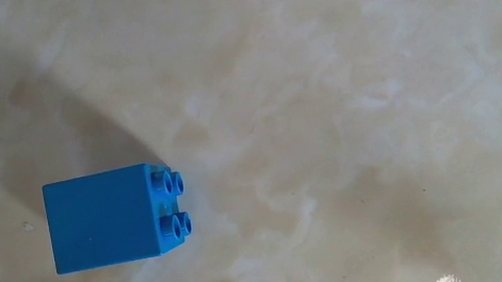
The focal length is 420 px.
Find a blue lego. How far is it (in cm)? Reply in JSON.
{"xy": [113, 217], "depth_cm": 14.1}
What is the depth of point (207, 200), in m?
0.170
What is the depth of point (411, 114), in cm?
16.2
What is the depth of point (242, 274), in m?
0.167
